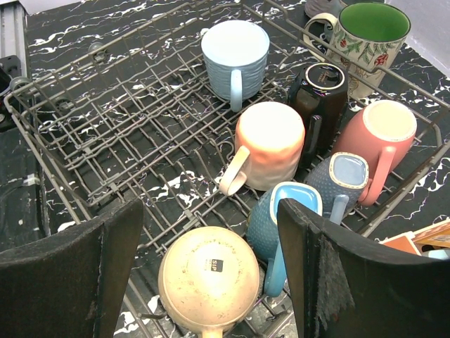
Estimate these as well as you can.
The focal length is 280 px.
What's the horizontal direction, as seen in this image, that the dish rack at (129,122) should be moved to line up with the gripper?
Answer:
Right.
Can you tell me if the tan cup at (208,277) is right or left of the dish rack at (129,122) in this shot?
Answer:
Right.
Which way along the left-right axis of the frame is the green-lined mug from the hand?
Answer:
Right.
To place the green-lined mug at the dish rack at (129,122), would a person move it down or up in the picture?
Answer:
Down.
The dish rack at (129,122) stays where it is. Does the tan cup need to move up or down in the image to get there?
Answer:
Up.
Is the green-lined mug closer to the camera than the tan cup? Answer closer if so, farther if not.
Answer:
Farther.
